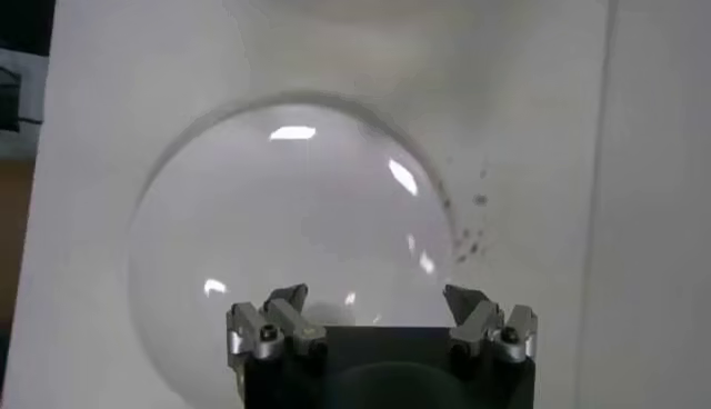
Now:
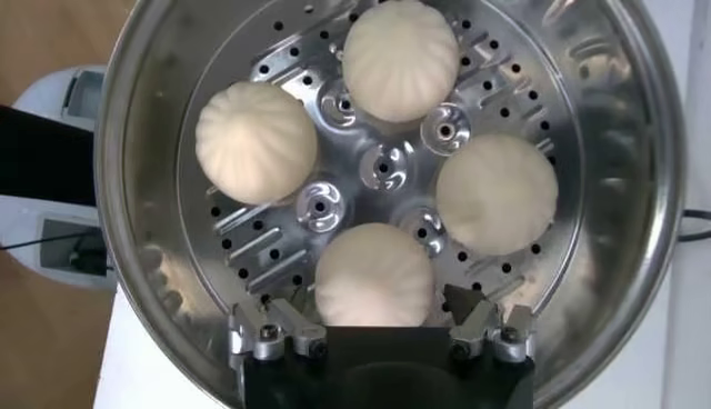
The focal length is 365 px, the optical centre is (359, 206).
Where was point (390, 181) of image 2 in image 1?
out of view
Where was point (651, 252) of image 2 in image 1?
out of view
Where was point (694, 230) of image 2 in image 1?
out of view
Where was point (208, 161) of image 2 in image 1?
out of view
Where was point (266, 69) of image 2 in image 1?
out of view
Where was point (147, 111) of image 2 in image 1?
out of view
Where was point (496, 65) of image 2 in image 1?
out of view
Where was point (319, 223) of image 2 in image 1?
out of view
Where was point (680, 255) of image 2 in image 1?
out of view
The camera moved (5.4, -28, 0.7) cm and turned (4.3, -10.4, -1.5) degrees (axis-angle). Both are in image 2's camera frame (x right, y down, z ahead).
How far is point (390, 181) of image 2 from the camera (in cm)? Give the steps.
In image 1: out of view, so can't triangulate
Depth by eye: about 25.4 cm
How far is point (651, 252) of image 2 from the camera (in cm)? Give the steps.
In image 1: out of view, so can't triangulate
Depth by eye: about 17.9 cm
